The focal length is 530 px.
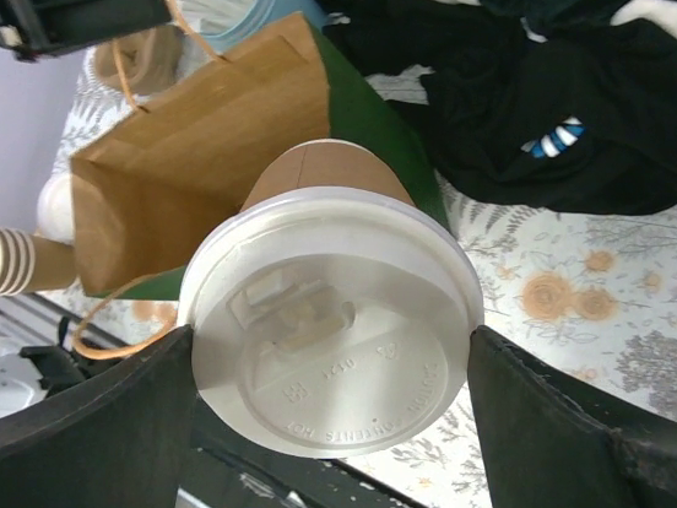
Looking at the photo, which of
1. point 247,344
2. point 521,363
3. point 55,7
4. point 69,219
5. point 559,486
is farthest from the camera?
point 69,219

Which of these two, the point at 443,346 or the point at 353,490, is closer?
the point at 443,346

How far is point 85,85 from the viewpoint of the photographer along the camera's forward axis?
0.800 meters

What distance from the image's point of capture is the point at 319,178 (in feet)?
0.534

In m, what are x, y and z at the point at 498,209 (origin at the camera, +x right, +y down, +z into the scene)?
(0.156, -0.044, 0.521)

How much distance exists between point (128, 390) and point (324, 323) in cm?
5.3

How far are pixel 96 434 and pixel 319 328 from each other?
0.206 ft

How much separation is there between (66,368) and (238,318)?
568 millimetres

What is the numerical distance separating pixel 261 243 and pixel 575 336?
42.9 cm

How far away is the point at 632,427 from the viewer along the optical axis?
2.93 inches

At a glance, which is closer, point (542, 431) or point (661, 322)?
point (542, 431)

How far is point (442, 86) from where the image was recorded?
1.674ft

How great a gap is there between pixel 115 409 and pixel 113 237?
0.336 m

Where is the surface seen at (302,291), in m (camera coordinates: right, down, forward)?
(-0.009, 0.009, 0.129)

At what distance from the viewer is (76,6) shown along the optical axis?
321mm

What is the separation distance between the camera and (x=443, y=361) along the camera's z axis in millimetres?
140

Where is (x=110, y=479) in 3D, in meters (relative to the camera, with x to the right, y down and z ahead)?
(-0.038, 0.037, 0.086)

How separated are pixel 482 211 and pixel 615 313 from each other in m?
0.152

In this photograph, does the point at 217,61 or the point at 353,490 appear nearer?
the point at 217,61

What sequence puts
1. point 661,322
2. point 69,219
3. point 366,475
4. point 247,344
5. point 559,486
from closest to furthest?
point 559,486 → point 247,344 → point 661,322 → point 366,475 → point 69,219

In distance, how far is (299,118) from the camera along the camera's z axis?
395 millimetres

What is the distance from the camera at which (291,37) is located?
1.051 ft

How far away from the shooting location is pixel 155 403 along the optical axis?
0.352 ft
